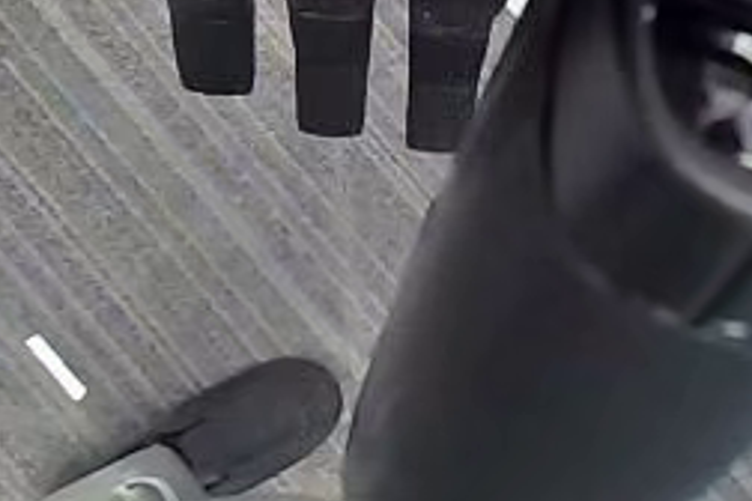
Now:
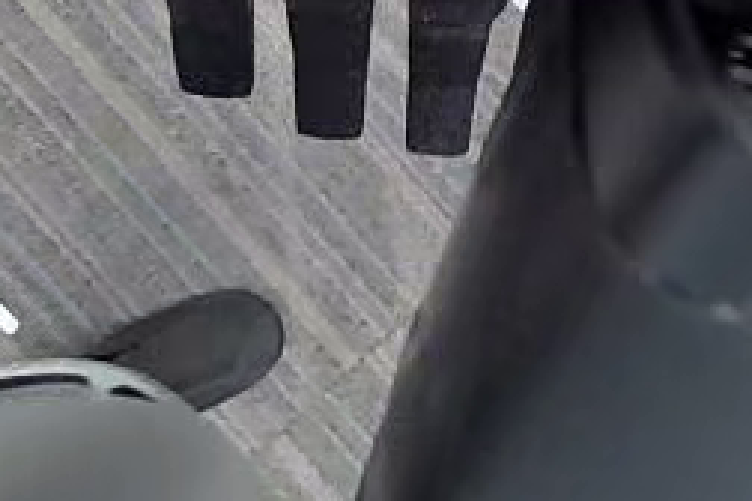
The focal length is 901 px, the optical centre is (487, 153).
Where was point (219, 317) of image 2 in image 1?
[281, 385]
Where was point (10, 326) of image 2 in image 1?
[77, 392]
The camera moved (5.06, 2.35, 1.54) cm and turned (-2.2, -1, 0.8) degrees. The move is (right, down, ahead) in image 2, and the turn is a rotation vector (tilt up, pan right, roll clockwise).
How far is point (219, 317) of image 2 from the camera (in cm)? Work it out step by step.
Same point in image 1: (281, 385)
Lens distortion: small
With the camera's turn undone = (281, 385) rotated by (2.2, 1, -0.8) degrees = (302, 350)
Parallax in x = 302 − 219 = 83 px
Pixels from centre = 302 − 487 = -185 px
Depth = (focal length × move right − pixels from centre × move ahead) ÷ parallax = (901 × 5.06 − (-185) × 1.54) ÷ 83 = (4559.06 − (-284.9)) ÷ 83 = 4843.96 ÷ 83 = 58.4 cm
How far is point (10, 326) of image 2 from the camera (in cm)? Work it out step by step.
Same point in image 1: (77, 392)
Lens distortion: small
With the camera's turn undone = (77, 392) rotated by (2.2, 1, -0.8) degrees = (103, 359)
Parallax in x = 103 − 10 = 93 px
Pixels from centre = 103 − 487 = -384 px
Depth = (focal length × move right − pixels from centre × move ahead) ÷ parallax = (901 × 5.06 − (-384) × 1.54) ÷ 93 = (4559.06 − (-591.36)) ÷ 93 = 5150.42 ÷ 93 = 55.4 cm
